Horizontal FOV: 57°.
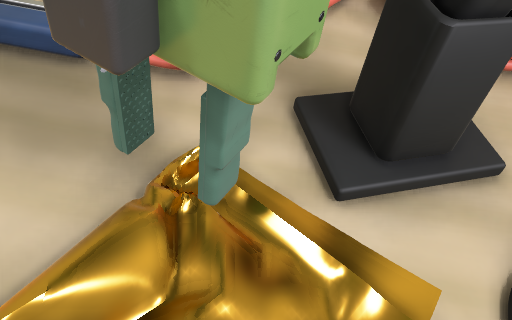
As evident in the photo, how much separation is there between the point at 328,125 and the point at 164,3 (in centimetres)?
18.0

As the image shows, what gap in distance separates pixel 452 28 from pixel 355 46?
17.8 cm

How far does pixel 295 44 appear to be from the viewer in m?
0.158

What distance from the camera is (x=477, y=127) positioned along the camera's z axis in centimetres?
32.8

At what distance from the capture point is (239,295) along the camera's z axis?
22.5cm

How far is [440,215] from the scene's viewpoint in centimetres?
28.7

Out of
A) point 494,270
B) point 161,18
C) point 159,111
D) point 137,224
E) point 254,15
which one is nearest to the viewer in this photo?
point 254,15

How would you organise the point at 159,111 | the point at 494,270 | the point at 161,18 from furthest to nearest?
1. the point at 159,111
2. the point at 494,270
3. the point at 161,18

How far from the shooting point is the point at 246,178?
0.285 meters

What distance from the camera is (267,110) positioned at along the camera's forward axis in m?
0.331

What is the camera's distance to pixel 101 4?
0.440ft

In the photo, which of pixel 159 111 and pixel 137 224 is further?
pixel 159 111

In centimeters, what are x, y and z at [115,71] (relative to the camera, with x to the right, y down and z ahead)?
(-4.5, -2.8, 15.1)

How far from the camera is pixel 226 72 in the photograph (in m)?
0.154

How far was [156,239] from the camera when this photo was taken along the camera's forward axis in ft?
0.766

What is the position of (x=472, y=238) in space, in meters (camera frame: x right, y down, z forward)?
(0.127, 0.046, 0.278)

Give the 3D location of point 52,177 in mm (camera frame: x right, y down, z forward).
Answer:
(-117, 10, 273)

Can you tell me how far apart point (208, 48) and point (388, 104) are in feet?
0.496

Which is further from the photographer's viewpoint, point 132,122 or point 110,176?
point 110,176

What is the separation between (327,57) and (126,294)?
0.813 feet

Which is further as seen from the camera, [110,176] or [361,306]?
[110,176]

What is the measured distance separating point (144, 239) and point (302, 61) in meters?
0.206

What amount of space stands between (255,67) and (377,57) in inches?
5.99
